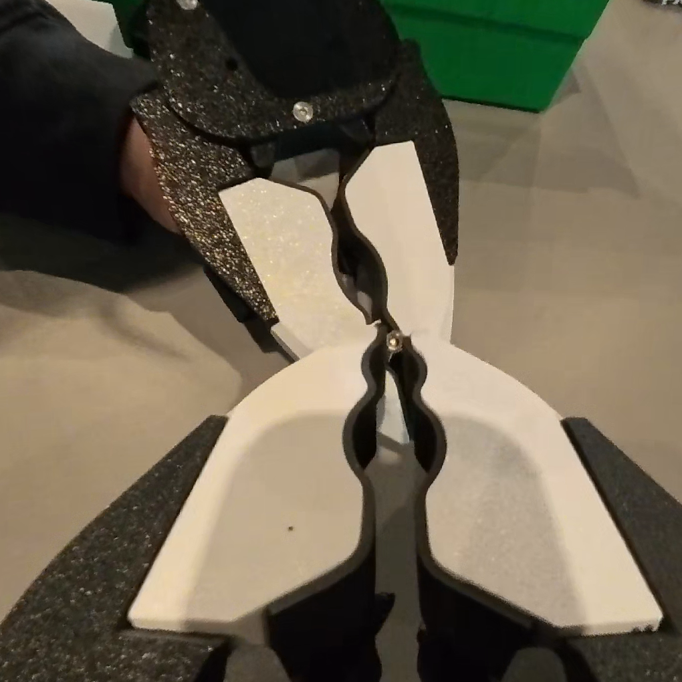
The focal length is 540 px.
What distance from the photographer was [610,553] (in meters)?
0.07

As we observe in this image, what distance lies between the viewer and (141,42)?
6.48 inches

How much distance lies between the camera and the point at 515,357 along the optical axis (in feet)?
0.79

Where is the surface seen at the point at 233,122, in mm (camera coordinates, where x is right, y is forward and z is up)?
(-28, 160, 61)

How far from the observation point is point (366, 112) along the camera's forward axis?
0.17 metres

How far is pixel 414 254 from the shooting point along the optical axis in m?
0.17

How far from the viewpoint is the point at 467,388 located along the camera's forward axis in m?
0.10

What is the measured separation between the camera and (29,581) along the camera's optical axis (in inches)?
6.77

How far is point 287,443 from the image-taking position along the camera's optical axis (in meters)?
0.09

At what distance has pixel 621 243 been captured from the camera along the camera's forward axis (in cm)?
29.6
